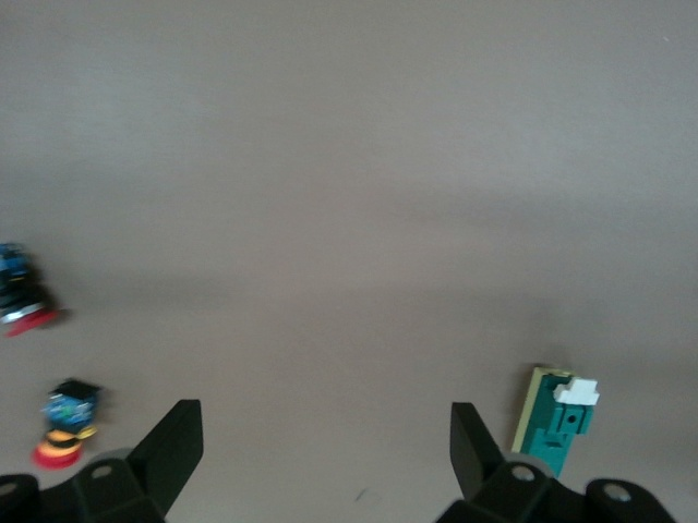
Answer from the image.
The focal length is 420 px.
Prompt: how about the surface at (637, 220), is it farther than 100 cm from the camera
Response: no

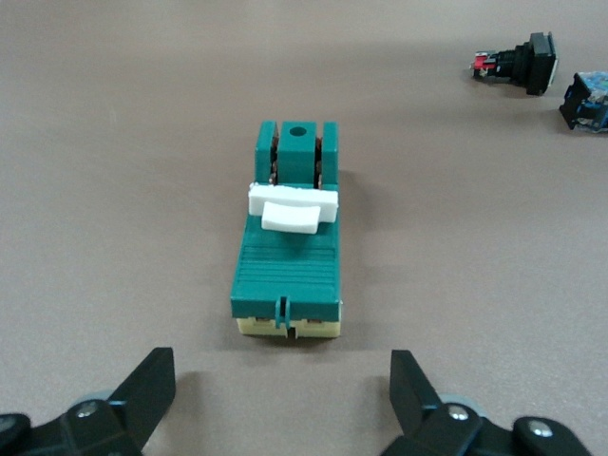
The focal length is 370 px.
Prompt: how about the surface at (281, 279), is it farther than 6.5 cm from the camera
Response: yes

